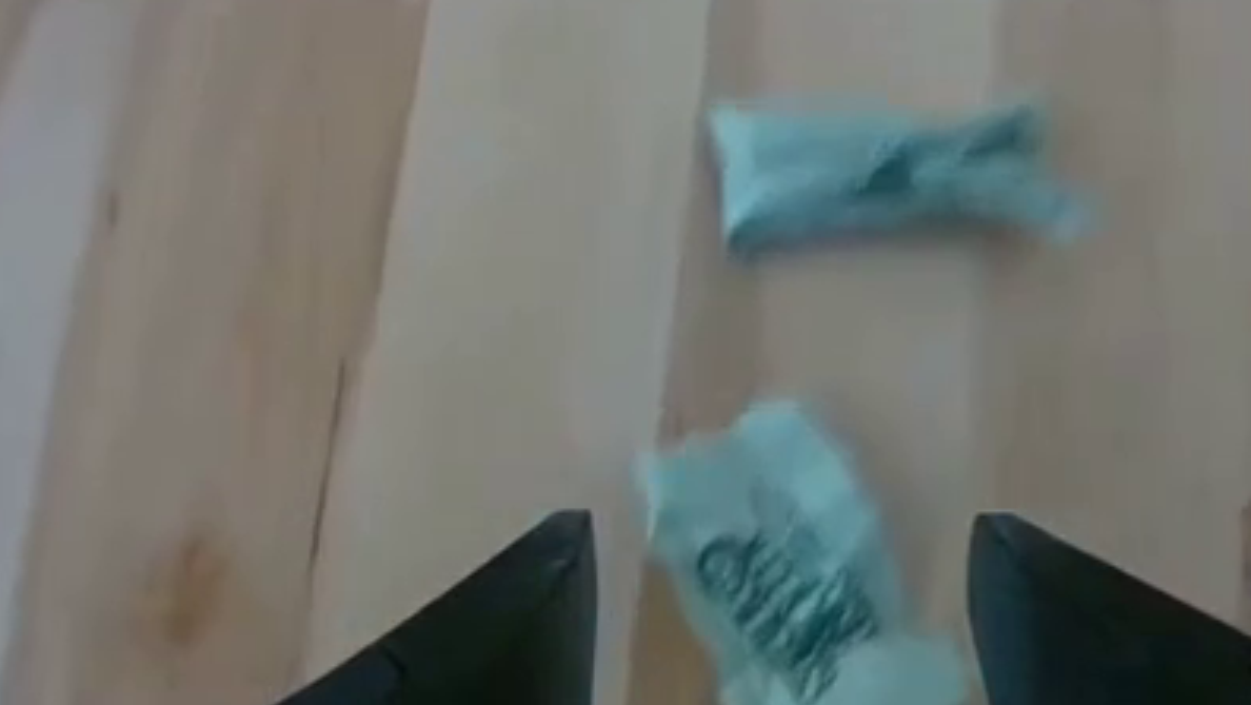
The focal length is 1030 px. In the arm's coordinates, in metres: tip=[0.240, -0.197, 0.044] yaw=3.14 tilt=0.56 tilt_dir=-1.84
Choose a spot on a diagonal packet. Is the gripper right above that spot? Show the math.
Diagonal packet: pixel (788, 592)
Going straight down, the gripper lands at: (732, 562)
Gap right in the picture ≈ 0.008 m
Gap up in the picture ≈ -0.004 m
Picture right, in the arm's axes = (cos(yaw), sin(yaw)) = (cos(3.14), sin(3.14)) = (-1.000, 0.002)
Picture up, in the arm's axes = (-sin(yaw), cos(yaw)) = (-0.002, -1.000)
Move = gap right * picture right + gap up * picture up = 0.008 * (-1.000, 0.002) + (-0.004) * (-0.002, -1.000) = (-0.008, 0.004) m
Goal = tip + move = (0.240, -0.197) + (-0.008, 0.004) = (0.232, -0.193) m
Length of the move = sqrt((-0.008)^2 + 0.004^2) = 0.009 m
Lined up (within 0.02 m)? 0.009 < 0.02, so yes
